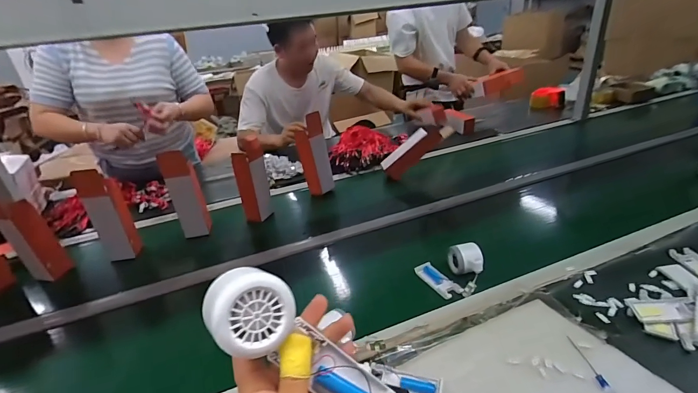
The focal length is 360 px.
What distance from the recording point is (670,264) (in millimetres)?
680

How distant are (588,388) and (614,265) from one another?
296mm

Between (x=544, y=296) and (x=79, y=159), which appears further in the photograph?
(x=79, y=159)

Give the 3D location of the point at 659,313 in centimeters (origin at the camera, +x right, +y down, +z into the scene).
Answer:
(51.0, 19.3, 57.8)

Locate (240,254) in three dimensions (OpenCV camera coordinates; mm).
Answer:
(-330, 176, 1081)

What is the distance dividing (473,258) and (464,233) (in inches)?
53.00

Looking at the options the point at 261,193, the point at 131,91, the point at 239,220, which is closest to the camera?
the point at 261,193

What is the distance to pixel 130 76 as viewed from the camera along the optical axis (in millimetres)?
1199

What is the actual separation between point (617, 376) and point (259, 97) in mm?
1543

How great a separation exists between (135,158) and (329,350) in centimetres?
122.6

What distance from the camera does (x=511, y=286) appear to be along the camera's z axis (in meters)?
0.655

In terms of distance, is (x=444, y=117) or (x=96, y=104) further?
(x=444, y=117)

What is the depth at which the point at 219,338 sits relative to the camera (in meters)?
0.233

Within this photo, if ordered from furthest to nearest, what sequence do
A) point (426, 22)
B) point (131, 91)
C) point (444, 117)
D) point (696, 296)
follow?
point (426, 22), point (444, 117), point (131, 91), point (696, 296)

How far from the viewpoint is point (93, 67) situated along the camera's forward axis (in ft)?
3.731

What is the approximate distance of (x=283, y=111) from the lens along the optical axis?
1.660 m

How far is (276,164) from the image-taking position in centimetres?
127.7

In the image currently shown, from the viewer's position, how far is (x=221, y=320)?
0.768ft

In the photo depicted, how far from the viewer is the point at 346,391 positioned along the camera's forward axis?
27.8cm

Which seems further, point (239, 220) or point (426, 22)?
point (426, 22)

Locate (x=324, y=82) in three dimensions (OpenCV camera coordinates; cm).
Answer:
(-11.7, -53.7, 169.3)

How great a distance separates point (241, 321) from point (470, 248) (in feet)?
1.807
